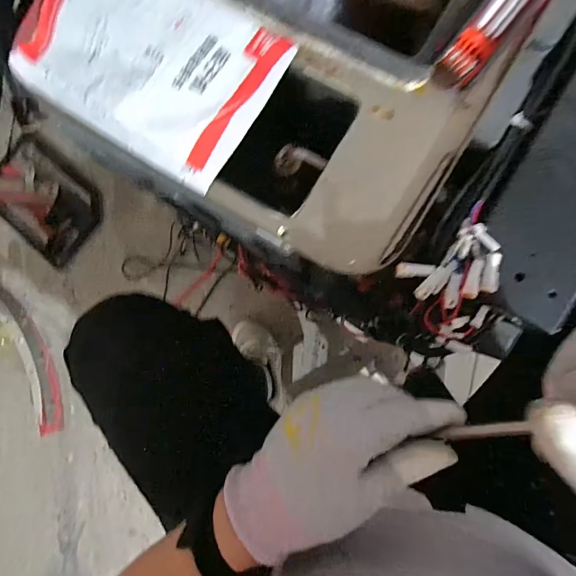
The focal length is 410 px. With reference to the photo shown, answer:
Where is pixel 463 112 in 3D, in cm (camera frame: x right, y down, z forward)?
(12.9, -13.2, 31.3)

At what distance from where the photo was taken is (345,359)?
90.6 centimetres

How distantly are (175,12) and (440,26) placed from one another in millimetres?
202

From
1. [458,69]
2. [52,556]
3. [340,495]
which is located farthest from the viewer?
[52,556]

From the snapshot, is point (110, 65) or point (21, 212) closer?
point (110, 65)

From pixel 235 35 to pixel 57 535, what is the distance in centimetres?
108.6

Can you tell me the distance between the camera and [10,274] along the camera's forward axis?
0.931 meters

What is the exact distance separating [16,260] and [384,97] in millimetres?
965

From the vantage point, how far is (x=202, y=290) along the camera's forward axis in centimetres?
91.0

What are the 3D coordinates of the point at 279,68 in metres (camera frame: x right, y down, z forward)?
(-0.008, -0.171, 0.314)

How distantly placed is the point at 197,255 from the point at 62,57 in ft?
2.042

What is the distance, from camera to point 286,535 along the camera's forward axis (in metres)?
0.235

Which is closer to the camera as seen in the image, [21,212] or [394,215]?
[394,215]

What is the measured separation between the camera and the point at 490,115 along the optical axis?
313 mm

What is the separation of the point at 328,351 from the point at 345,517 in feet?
2.188

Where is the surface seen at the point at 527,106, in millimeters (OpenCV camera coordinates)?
(176, -136, 317)

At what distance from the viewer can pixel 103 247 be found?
3.087ft

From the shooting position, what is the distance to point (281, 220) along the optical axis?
12.72 inches

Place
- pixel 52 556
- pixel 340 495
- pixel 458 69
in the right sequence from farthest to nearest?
pixel 52 556
pixel 458 69
pixel 340 495

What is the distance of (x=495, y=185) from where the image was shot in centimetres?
31.5

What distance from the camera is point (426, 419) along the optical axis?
9.48 inches

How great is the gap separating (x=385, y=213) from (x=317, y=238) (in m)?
0.053

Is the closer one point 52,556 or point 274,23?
point 274,23
